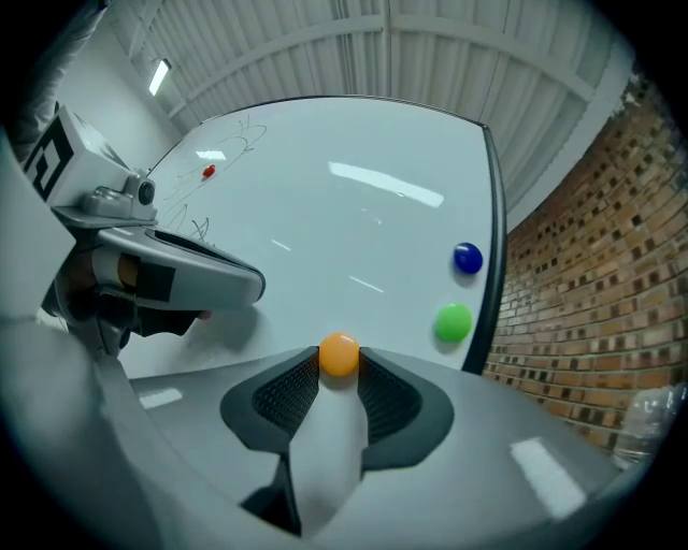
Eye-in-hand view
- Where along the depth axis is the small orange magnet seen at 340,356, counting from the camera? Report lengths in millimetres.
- Its depth is about 106 mm.
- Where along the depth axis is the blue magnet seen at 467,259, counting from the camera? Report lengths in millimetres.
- Its depth is about 115 mm.
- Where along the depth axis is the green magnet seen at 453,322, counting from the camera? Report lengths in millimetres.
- Its depth is about 102 mm.
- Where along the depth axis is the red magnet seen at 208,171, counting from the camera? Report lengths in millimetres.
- Its depth is about 218 mm.
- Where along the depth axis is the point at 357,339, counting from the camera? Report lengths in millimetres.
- Its depth is about 112 mm.
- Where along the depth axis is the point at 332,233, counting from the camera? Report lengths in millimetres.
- Its depth is about 146 mm.
